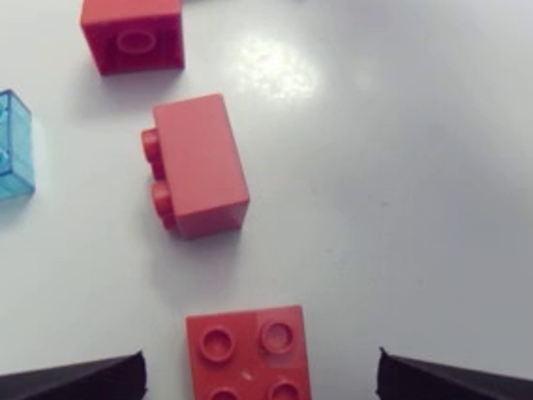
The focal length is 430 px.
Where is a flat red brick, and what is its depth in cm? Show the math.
Position in the image: (246, 365)
Edge pixels: (191, 373), (307, 362)
Span in the image = √((307 - 191)² + (373 - 362)²) = 117 px
True span ≈ 3.1 cm
Depth = focal length × true span / span in the image = 430 × 3.1 / 117 = 11.4 cm
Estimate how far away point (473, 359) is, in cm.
13.7
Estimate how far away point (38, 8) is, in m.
0.140
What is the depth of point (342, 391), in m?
0.130
